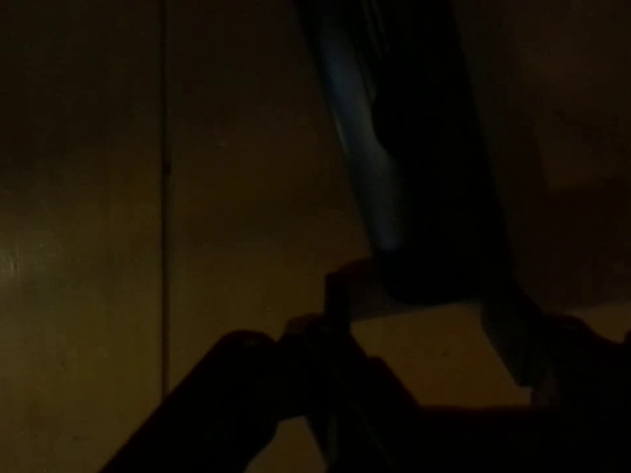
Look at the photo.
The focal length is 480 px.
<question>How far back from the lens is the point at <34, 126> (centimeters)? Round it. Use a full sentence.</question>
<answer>The estimated depth of the point at <34, 126> from the camera is 16 centimeters.</answer>
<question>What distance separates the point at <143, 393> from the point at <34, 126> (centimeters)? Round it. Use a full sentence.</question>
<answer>The point at <143, 393> and the point at <34, 126> sit about 10 centimeters from each other.</answer>
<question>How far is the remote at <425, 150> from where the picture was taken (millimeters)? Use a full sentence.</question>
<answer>Looking through the camera, the remote at <425, 150> is about 137 millimeters away.</answer>
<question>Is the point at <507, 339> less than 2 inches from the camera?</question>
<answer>no</answer>
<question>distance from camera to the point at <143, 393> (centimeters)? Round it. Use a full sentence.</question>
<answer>The z-distance from the camera to the point at <143, 393> is 18 centimeters.</answer>
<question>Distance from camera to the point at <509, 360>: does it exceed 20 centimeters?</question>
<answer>no</answer>
